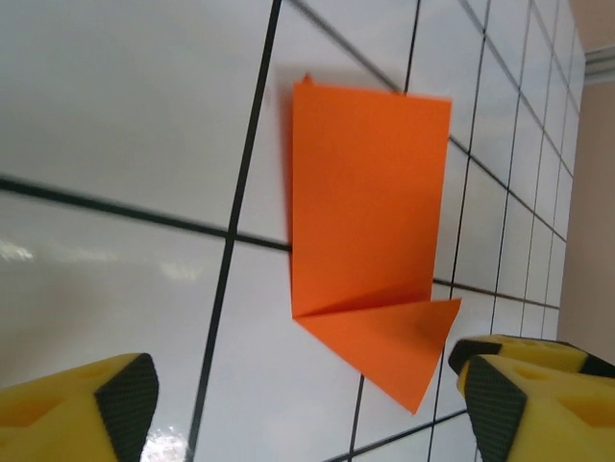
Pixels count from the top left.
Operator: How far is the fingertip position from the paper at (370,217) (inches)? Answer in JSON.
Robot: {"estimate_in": 4.2}
